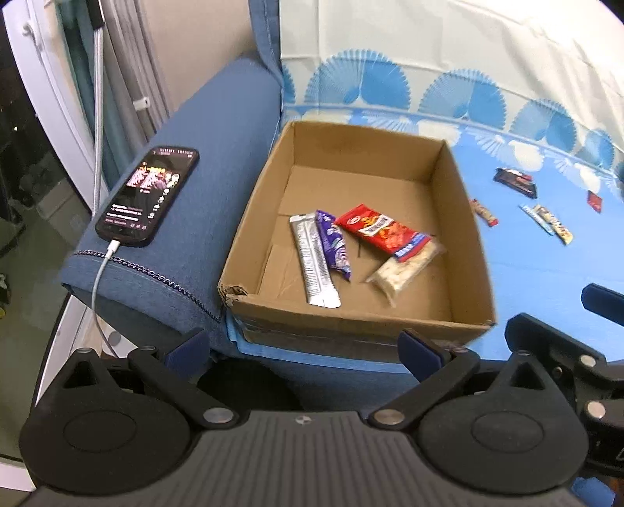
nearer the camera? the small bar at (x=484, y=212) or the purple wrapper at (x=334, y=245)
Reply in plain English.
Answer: Of the two, the small bar at (x=484, y=212) and the purple wrapper at (x=334, y=245), the one nearest the camera is the purple wrapper.
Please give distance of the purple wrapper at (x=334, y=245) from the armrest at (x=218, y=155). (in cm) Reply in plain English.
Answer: distance from the purple wrapper at (x=334, y=245) to the armrest at (x=218, y=155) is roughly 20.6 cm
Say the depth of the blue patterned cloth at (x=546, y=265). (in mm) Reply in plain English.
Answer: Seen from the camera, the blue patterned cloth at (x=546, y=265) lies at a depth of 419 mm.
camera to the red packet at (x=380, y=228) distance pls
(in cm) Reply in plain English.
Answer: Seen from the camera, the red packet at (x=380, y=228) lies at a depth of 41.3 cm.
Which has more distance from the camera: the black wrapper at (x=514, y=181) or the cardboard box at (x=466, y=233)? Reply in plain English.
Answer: Of the cardboard box at (x=466, y=233) and the black wrapper at (x=514, y=181), the more remote from the camera is the black wrapper.
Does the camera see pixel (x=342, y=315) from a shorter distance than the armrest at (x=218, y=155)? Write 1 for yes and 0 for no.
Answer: 1
